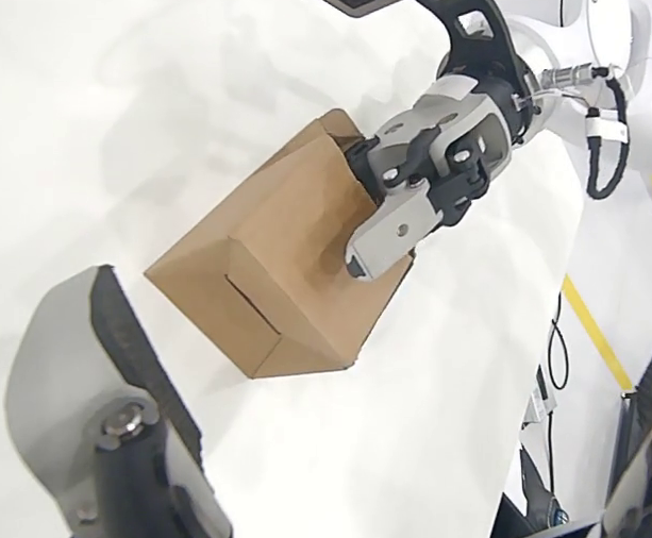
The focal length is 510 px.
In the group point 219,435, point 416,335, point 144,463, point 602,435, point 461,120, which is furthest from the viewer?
point 602,435

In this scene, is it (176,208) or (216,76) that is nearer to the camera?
(176,208)

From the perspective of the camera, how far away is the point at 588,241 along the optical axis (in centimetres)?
216.2

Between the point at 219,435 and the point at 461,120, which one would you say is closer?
the point at 461,120

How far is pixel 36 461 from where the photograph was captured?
0.269ft

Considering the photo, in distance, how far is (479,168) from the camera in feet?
0.78

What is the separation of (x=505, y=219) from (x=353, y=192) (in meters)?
0.32

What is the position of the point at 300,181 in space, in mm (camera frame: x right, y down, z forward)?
(-11, -40, 242)

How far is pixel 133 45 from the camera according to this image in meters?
0.28

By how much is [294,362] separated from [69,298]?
0.564 ft

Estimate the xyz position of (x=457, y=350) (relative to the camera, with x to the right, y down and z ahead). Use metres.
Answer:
(0.112, 0.070, 0.426)

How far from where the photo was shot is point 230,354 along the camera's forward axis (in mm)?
282

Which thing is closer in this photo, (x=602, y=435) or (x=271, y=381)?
(x=271, y=381)

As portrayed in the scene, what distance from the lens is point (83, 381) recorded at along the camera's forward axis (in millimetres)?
86

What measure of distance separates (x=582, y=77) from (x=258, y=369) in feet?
0.78

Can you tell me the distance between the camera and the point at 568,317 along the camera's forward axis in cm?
188.1

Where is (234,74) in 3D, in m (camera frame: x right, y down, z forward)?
(-0.055, -0.118, 0.324)

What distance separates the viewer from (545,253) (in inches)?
22.94

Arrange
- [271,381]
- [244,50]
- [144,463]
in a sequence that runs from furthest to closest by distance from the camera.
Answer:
[244,50] > [271,381] > [144,463]

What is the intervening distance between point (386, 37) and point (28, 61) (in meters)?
0.28

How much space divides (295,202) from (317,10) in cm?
21.7

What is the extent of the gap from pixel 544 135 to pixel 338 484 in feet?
1.74

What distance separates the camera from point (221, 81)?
0.32 meters
